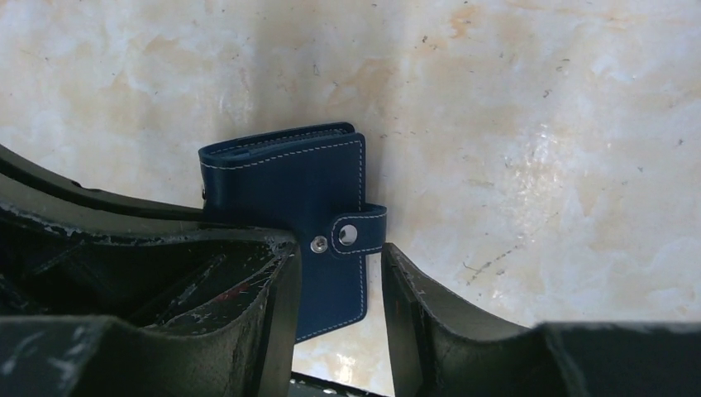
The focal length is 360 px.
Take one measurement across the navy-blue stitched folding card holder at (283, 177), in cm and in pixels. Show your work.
True size: about 10.4 cm
Edges: (271, 133), (331, 330)
Apparent size = sqrt((331 - 271)^2 + (330 - 133)^2) = 206 px
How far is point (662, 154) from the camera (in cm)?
15.8
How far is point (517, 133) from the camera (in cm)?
16.7
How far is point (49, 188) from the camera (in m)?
0.107
